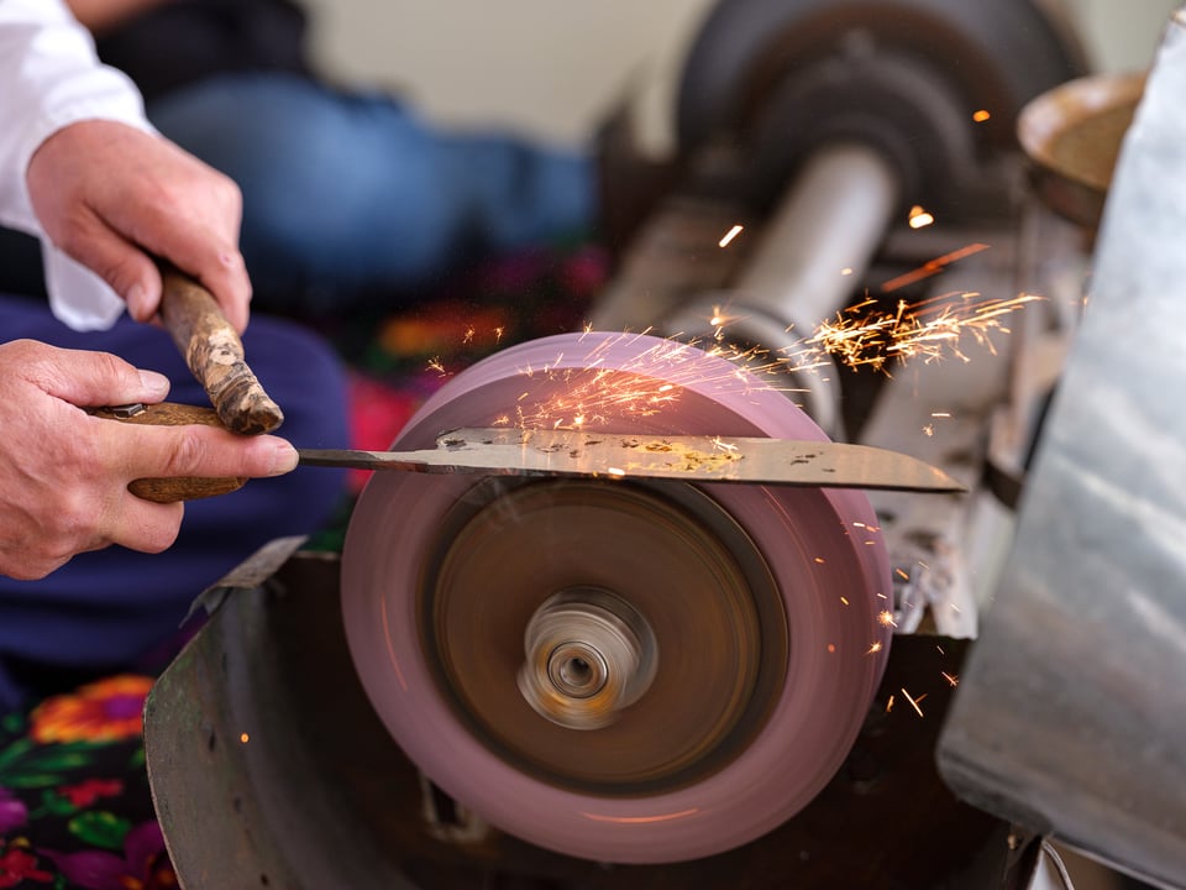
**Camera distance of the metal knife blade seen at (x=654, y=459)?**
Approximately 65 centimeters.

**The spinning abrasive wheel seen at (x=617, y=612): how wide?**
Approximately 21 centimeters.

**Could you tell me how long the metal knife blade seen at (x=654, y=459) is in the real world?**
Approximately 24 centimeters.

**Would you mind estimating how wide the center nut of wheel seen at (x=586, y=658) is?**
Approximately 5 centimeters.

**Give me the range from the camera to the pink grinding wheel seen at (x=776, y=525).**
Approximately 67 centimeters.

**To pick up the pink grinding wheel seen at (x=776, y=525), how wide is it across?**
Approximately 21 centimeters.

